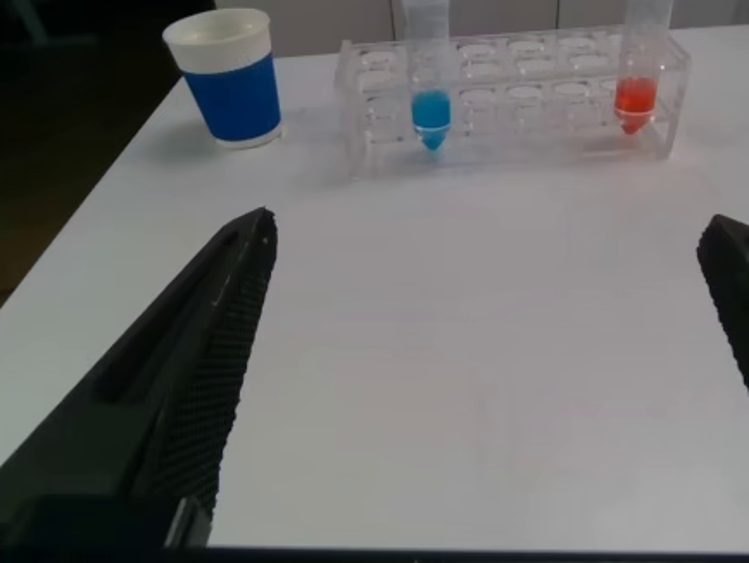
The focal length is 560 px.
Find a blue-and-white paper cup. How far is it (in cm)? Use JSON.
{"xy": [221, 44], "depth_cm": 39.3}
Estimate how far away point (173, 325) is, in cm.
8.5
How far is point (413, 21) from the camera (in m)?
0.361
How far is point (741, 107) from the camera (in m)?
0.457
